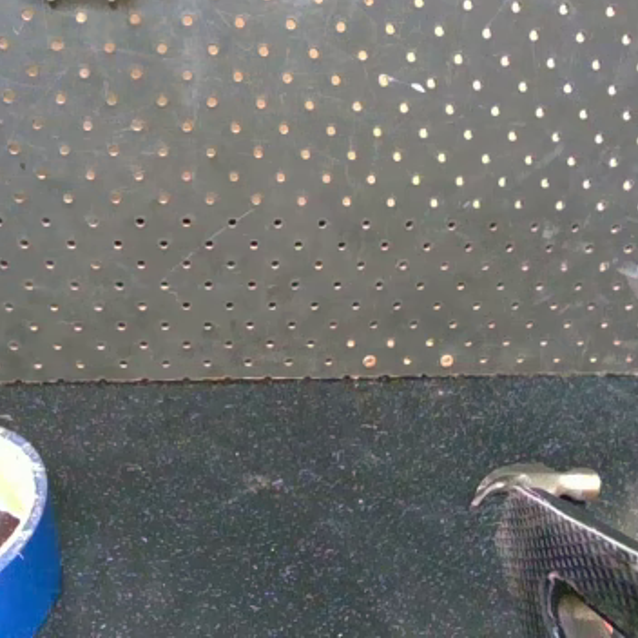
**Question:** Within 11 millimetres, is the end effector aimed at the pegboard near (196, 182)?
a. Yes b. No
**Answer:** b

**Question:** Along the gripper's pointing direction, would the pegboard lie beyond a 580 millimetres advance?
a. Yes b. No
**Answer:** b

